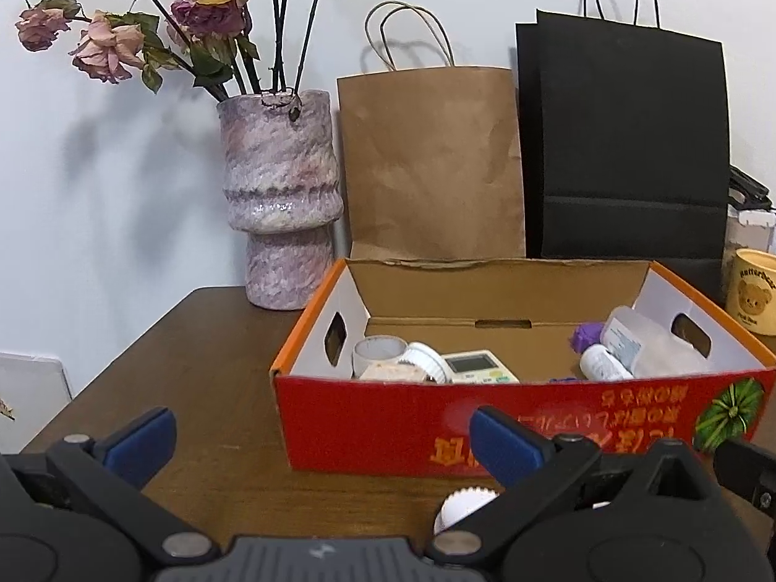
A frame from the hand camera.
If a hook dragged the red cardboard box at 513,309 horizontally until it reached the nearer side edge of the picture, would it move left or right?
right

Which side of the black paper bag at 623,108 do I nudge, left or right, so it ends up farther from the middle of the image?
left

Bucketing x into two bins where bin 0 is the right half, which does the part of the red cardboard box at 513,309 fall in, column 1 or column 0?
column 0

